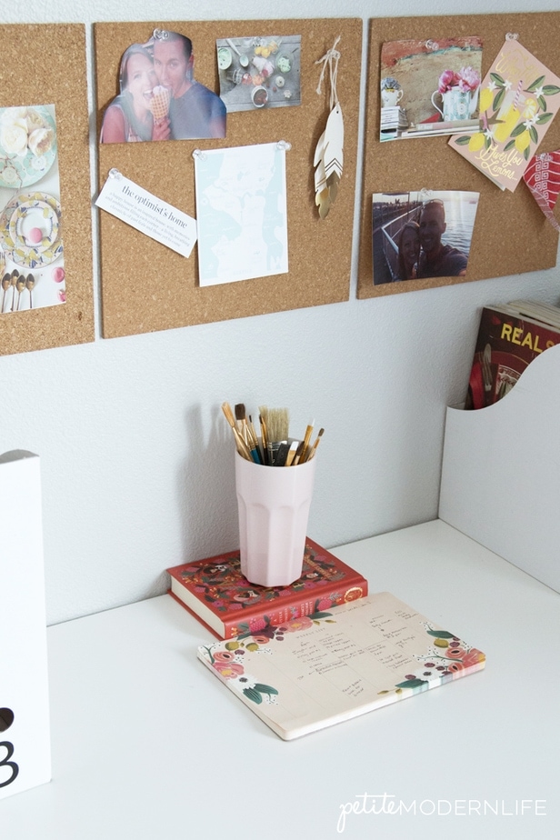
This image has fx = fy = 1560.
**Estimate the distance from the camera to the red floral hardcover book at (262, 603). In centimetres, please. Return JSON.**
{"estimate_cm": 161}

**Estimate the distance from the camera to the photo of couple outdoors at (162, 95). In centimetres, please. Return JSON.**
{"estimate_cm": 151}

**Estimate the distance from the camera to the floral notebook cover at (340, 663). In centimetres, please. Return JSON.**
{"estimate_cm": 155}

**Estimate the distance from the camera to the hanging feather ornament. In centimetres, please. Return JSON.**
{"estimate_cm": 161}

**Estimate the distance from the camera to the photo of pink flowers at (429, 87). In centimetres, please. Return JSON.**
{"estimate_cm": 166}

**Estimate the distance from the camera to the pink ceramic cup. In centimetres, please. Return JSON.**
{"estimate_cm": 161}

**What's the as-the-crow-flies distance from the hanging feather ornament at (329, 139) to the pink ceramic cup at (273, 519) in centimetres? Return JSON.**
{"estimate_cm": 40}

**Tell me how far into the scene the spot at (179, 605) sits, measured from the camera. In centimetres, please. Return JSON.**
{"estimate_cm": 166}

